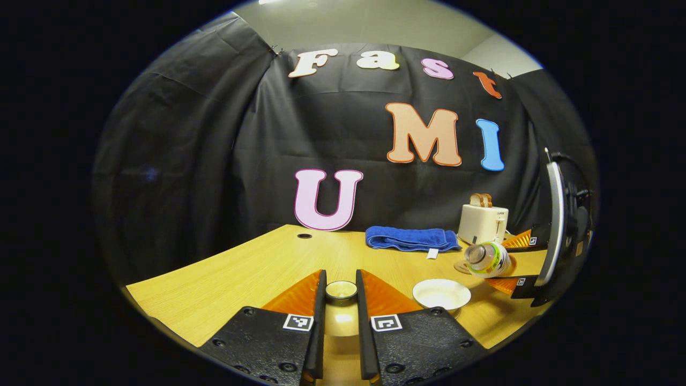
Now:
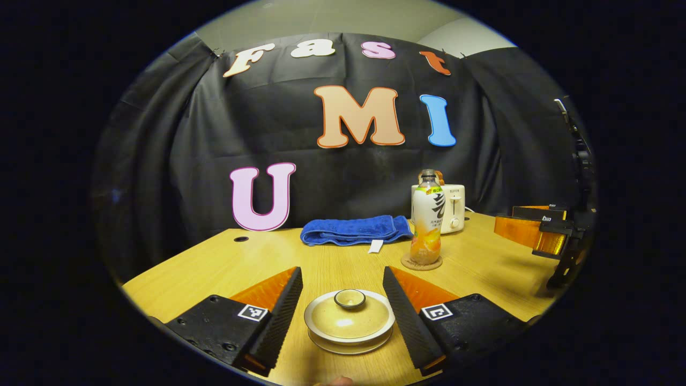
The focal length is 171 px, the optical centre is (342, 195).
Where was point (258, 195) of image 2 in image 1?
[323, 196]
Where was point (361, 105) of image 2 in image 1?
[427, 125]
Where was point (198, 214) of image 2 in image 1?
[258, 207]
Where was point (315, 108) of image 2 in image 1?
[384, 122]
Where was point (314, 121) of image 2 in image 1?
[383, 134]
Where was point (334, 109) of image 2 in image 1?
[403, 126]
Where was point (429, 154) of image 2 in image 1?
[480, 177]
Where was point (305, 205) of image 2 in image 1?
[366, 211]
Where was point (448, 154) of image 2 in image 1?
[496, 178]
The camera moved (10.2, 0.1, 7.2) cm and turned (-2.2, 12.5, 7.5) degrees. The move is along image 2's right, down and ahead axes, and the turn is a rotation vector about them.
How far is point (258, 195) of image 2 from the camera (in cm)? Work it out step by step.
In image 1: (323, 196)
Lens distortion: too large to triangulate
Depth by eye ~ 67.9 cm
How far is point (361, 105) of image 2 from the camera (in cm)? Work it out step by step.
In image 1: (427, 125)
Lens distortion: too large to triangulate
Depth by eye ~ 63.7 cm
